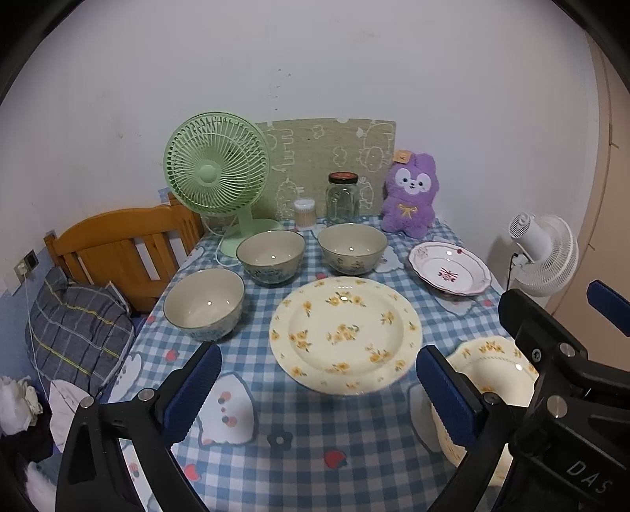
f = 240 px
what depth is the scalloped plate at (486, 358) at
a. 37.9 centimetres
b. 54.4 centimetres
c. 26.4 centimetres
c. 26.4 centimetres
In this picture, how far from the camera is point (353, 399)?
a. 49.7 centimetres
b. 26.2 centimetres
b. 26.2 centimetres
Work out how far point (366, 318) is from the camera's viewpoint.
a. 66.5 centimetres
b. 35.9 centimetres
b. 35.9 centimetres
When you look at this photo, can you tell me which of the two, point (446, 448) or point (399, 157), is positioned farther away from the camera that took it?
a. point (446, 448)
b. point (399, 157)
b. point (399, 157)
